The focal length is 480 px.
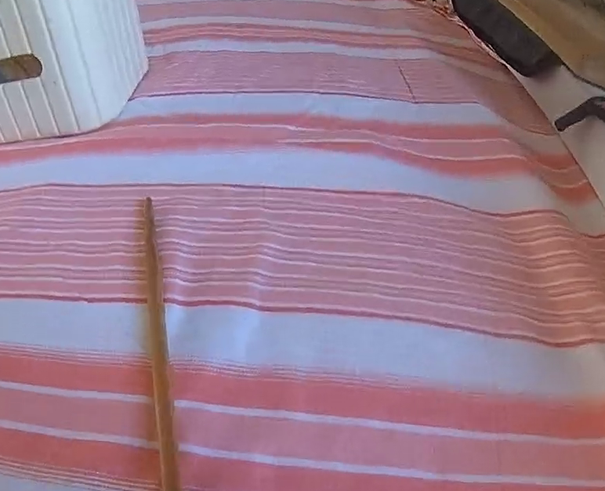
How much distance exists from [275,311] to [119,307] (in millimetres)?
65

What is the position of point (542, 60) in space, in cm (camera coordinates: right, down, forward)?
(18.6, -15.0, 31.6)

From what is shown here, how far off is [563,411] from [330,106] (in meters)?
0.228

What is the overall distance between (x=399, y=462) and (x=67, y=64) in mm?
273

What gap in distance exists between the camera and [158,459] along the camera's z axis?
14.2 cm

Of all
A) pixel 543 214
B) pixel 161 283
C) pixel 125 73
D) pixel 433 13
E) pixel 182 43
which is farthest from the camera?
pixel 433 13

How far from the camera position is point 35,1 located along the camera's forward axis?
222 mm

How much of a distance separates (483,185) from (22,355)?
0.249 meters

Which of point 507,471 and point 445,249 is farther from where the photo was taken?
point 445,249

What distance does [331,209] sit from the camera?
9.38 inches

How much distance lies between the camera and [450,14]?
525 mm

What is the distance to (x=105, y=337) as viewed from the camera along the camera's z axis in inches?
6.96

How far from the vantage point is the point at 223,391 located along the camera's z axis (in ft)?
0.536

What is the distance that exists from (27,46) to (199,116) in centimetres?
11.7

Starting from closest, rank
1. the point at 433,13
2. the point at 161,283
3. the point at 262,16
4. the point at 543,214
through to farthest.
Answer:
the point at 161,283, the point at 543,214, the point at 262,16, the point at 433,13

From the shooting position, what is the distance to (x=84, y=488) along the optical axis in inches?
5.17

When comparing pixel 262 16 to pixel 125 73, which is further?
pixel 262 16

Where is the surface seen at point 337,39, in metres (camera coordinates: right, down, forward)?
(0.040, -0.190, 0.414)

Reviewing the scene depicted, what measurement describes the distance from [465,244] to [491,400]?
83 mm

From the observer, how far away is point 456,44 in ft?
1.452

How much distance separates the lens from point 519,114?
334 millimetres

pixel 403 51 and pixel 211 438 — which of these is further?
pixel 403 51

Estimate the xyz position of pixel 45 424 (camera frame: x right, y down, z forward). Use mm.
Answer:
(-92, 62, 146)
